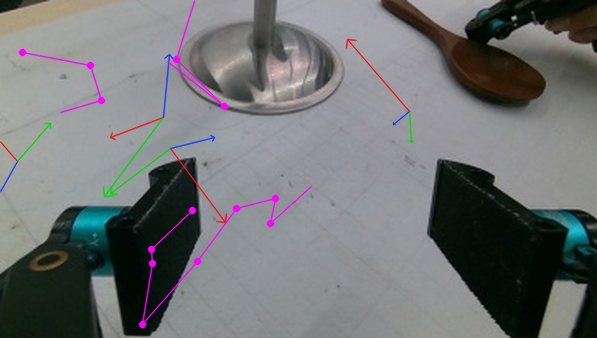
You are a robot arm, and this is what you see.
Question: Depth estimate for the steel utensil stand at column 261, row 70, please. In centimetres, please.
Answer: about 30.7 centimetres

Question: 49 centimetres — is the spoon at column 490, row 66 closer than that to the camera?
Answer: yep

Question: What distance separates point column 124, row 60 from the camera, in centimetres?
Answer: about 30.5 centimetres

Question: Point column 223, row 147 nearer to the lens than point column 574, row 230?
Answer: nope

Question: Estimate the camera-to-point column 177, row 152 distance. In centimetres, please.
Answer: about 24.5 centimetres

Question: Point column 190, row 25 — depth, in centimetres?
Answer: about 35.4 centimetres

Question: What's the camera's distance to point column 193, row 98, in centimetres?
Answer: about 28.4 centimetres

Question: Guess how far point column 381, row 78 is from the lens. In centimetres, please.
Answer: about 33.3 centimetres

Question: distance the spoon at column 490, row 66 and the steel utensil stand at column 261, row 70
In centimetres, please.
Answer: about 22.1 centimetres

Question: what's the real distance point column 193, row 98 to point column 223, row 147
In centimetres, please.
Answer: about 6.0 centimetres

